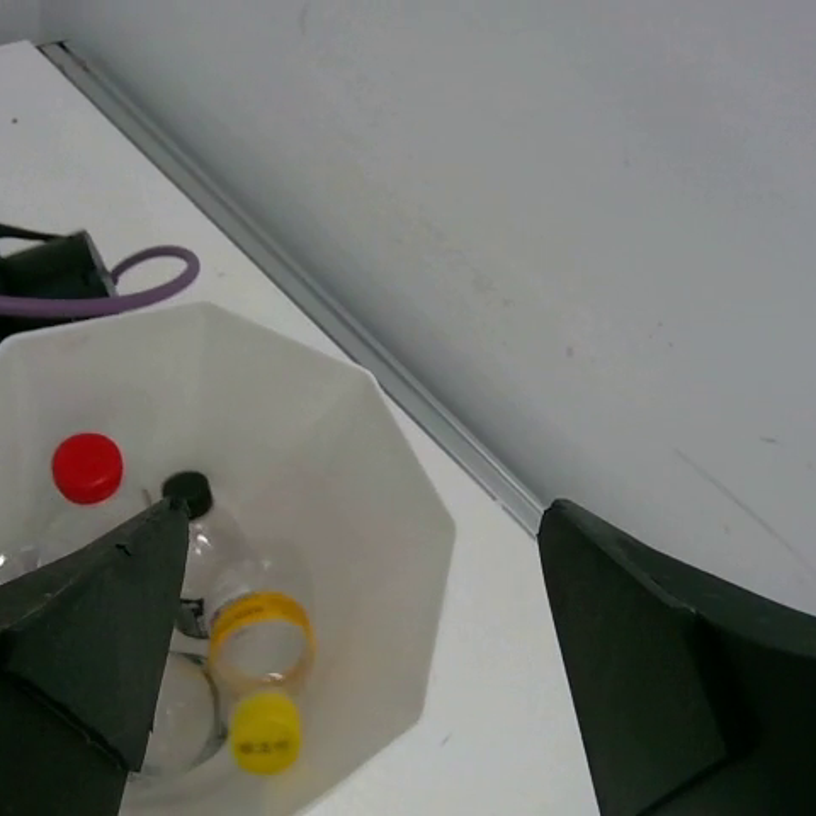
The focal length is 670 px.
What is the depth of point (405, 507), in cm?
31.7
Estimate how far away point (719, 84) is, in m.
0.443
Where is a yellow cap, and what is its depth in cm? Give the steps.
Position in the image: (266, 733)
Opposite edges: (265, 691), (265, 774)
Span in the image = 774 - 691 = 83 px
Actual span ≈ 3.5 cm
Distance = focal length * actual span / span in the image = 670 * 3.5 / 83 = 28.3 cm
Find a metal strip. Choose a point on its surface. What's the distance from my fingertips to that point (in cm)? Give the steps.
Where the fingertips would meet: at (363, 513), depth ≈ 14.9 cm
Metal strip: at (332, 325), depth ≈ 72.6 cm
Ahead = object depth - fingertip depth = 72.6 - 14.9 = 57.7 cm
Right of the fingertips ≈ -4.5 cm
Down from the fingertips ≈ -12.0 cm
Straight-line distance = sqrt(ahead^2 + right^2 + down^2) = sqrt(57.7^2 + (-4.5)^2 + (-12.0)^2) = 59.1 cm
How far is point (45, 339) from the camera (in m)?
0.280
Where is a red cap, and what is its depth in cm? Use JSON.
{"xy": [85, 468], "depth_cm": 30.7}
